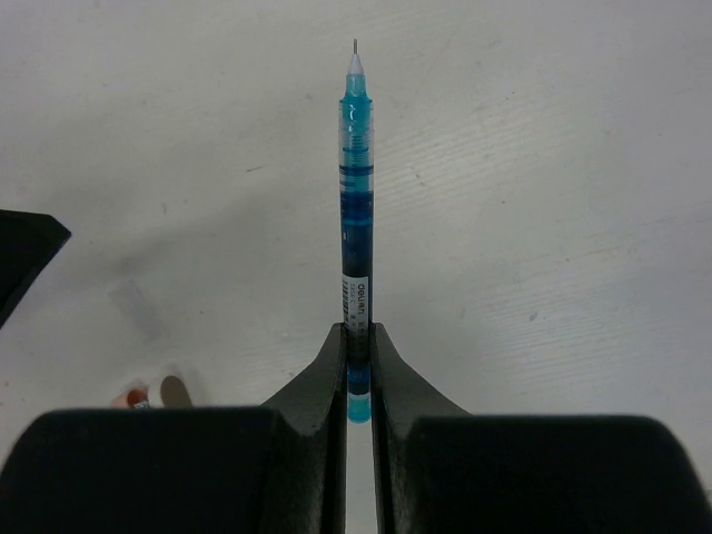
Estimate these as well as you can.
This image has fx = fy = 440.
### Depth of the point at column 579, row 354 from the viewer? Tell me briefly.
Roughly 239 mm.

### Which sits further from the lens, the point at column 655, row 375 or the point at column 51, row 23? Tell me briefly.
The point at column 51, row 23, by depth.

### How far does the camera sit from the point at column 132, row 405? Answer in a sentence.
That's 262 mm.

### Where along the depth axis is the point at column 309, row 82, counting from the camera? Answer in a sentence.
The point at column 309, row 82 sits about 249 mm away.

### Is the point at column 539, row 344 more than 300 mm from where the picture was taken? True or false?
false

### From where this photo was taken, how far away is the point at column 665, row 88? Tell me briefly.
222 mm, roughly.

### Tell me how far it is between the point at column 655, row 375 and the point at column 665, row 88. Tell me briefly.
Somewhere around 150 mm.

